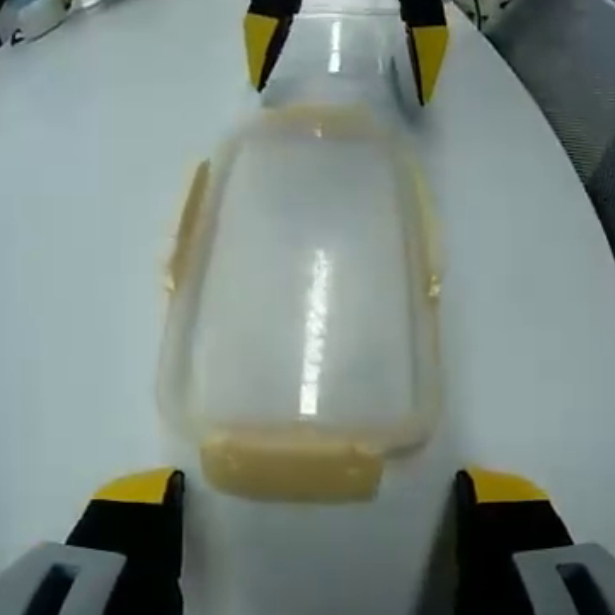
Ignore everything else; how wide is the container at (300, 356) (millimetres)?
Approx. 119 millimeters
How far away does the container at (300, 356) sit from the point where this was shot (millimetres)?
Approx. 142 millimeters
